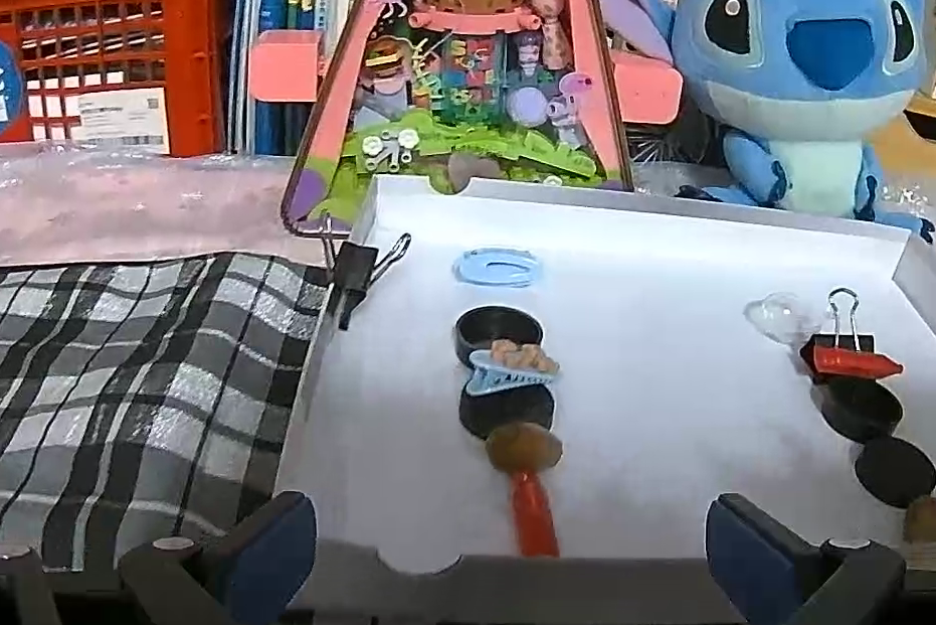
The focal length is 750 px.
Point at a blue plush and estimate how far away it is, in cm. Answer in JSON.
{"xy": [803, 59], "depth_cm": 34.6}
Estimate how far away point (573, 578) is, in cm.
18.7
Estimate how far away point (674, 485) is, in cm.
24.9
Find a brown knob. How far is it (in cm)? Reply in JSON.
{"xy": [523, 449], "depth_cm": 23.9}
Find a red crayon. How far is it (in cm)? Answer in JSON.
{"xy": [537, 512], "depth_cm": 22.5}
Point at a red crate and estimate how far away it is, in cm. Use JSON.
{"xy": [49, 59], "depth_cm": 38.1}
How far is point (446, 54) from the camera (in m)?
0.355
